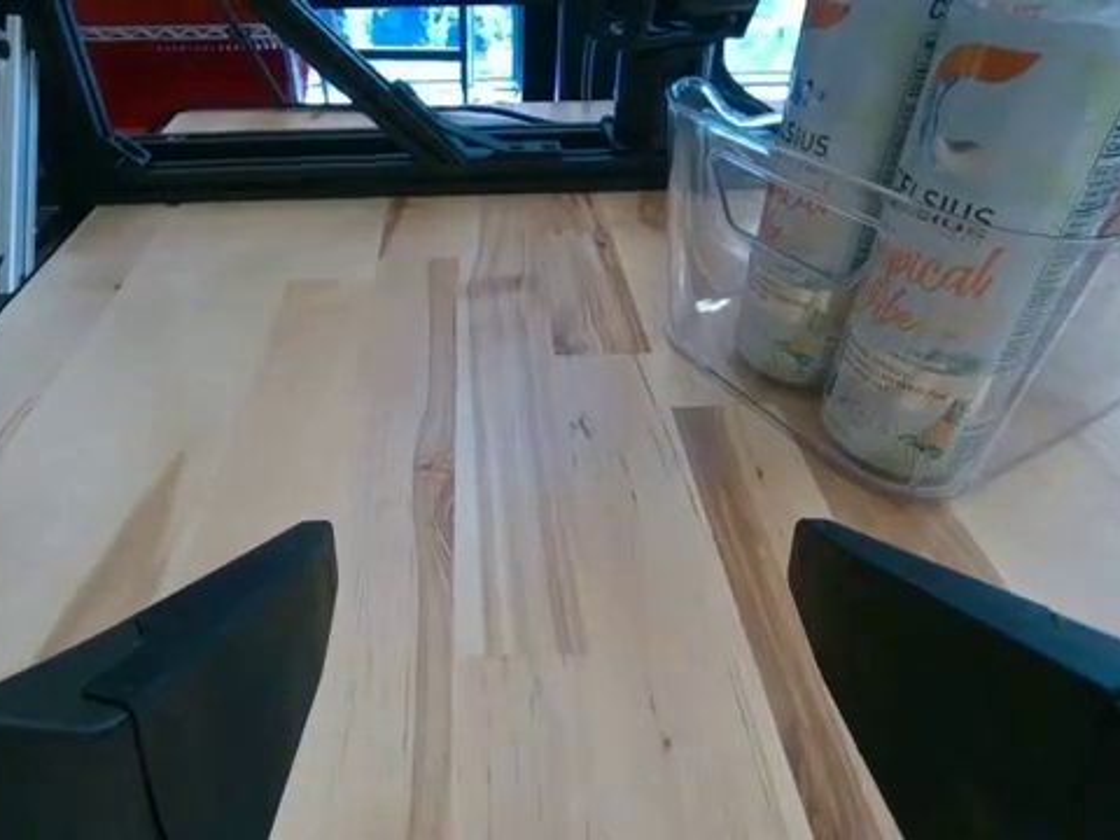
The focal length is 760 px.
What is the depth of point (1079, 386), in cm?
32.0
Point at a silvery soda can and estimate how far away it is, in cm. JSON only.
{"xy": [1055, 73], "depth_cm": 18.3}
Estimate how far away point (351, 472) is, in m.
0.280
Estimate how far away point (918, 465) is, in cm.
25.6
